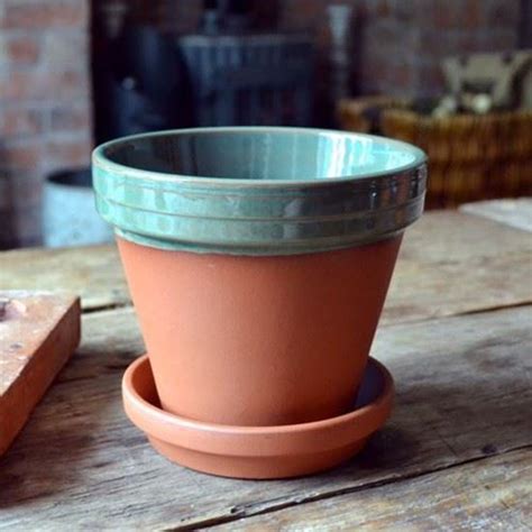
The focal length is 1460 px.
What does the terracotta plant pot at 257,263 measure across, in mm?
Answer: 167 mm
